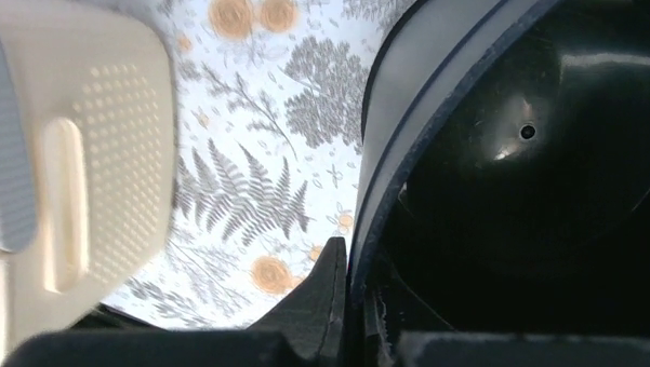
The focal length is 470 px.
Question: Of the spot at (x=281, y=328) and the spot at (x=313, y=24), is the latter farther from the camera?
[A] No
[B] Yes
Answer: B

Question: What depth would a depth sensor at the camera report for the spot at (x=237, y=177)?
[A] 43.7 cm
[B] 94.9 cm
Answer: A

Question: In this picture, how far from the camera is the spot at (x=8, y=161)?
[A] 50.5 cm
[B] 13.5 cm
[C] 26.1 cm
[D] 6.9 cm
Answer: C

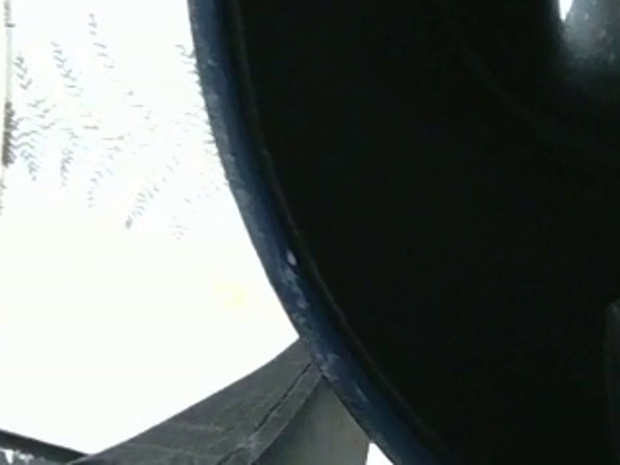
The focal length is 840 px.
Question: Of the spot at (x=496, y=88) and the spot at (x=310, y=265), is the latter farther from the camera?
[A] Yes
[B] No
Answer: B

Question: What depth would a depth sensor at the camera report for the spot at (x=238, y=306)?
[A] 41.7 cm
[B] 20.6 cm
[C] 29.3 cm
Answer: A

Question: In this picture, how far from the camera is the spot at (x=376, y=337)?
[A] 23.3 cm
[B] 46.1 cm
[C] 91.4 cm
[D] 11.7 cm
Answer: D

